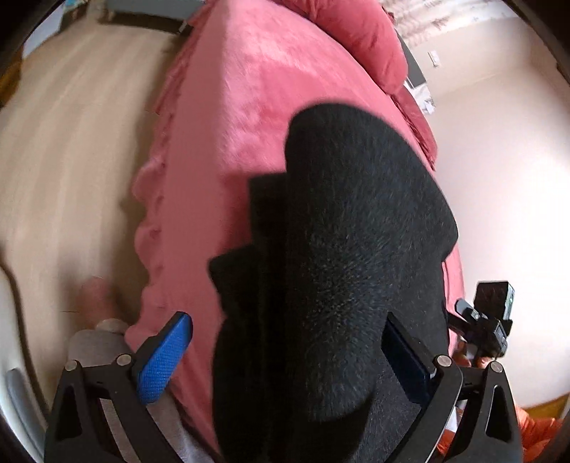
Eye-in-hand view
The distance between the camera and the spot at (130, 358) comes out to 6.7 centimeters.
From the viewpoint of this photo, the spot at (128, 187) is 48.9 centimeters away.
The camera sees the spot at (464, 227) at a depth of 170.1 centimeters.
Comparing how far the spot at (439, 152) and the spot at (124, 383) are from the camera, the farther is the spot at (439, 152).
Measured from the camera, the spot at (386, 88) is 76.3 centimeters away.
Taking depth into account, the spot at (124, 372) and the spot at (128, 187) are 61.0 centimeters apart.
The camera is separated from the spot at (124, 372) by 5.6 centimeters.
